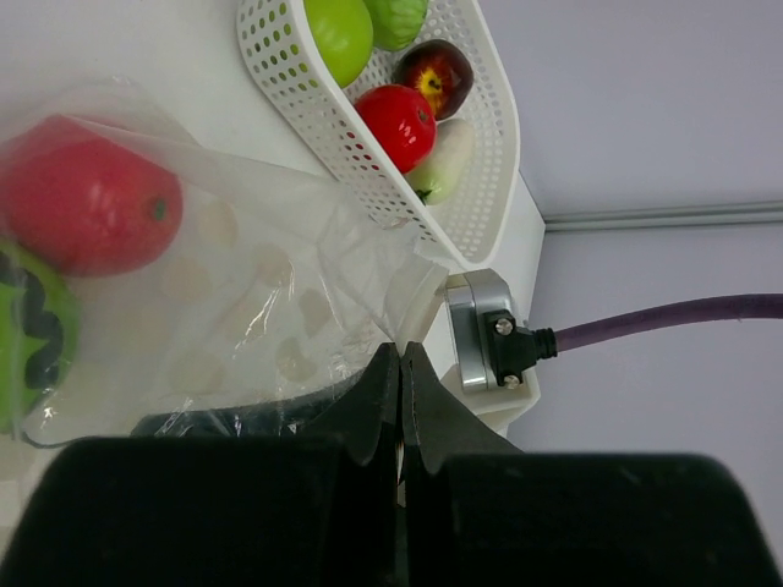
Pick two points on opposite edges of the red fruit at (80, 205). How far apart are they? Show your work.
Actual size ≈ 7.3 cm
Edges: (50, 263), (114, 143)
Size in the image = sqrt((114 - 50)^2 + (263 - 143)^2) = 136 px
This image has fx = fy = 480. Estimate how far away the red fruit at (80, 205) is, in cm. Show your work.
Distance = focal length * actual size / size in the image = 480 * 7.3 / 136 = 25.8 cm
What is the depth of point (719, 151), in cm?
68.3
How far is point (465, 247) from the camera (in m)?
0.526
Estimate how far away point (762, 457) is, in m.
0.651
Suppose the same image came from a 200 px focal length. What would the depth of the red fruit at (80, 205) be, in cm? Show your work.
Distance = focal length * actual size / size in the image = 200 * 7.3 / 136 = 10.7 cm
